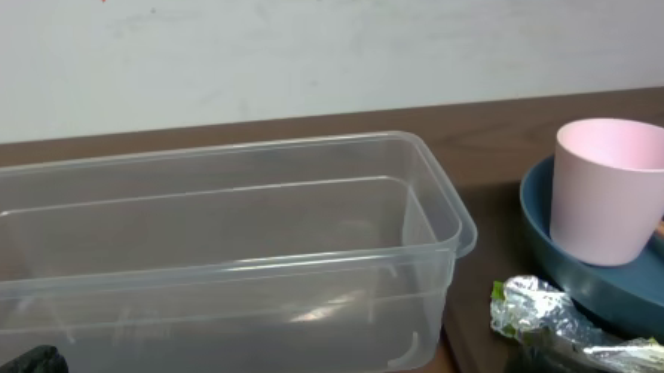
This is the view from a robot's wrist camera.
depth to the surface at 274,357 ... 261 mm
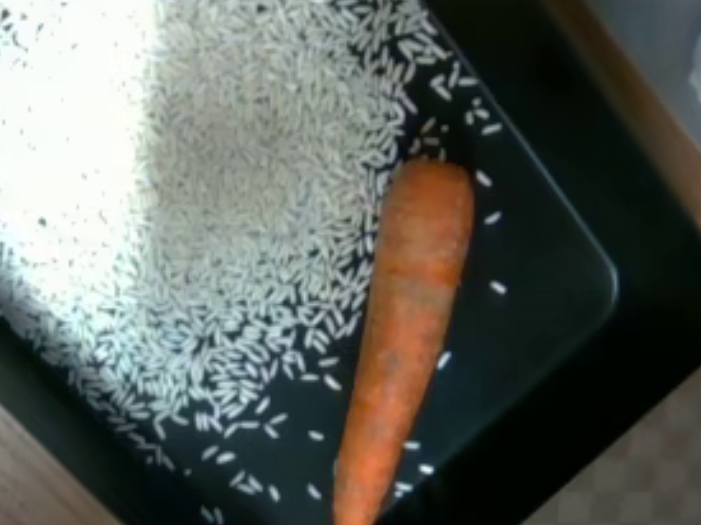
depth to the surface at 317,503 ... 286 mm
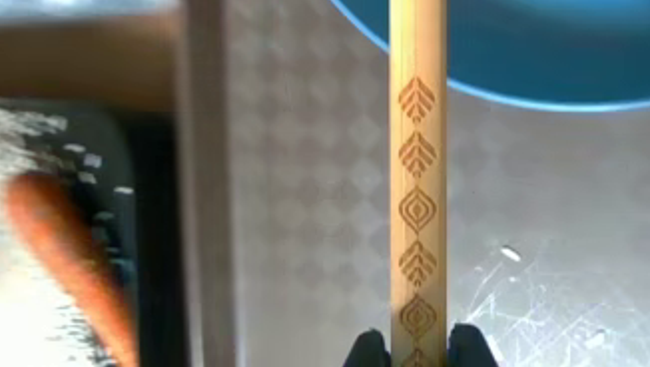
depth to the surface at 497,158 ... 230 mm
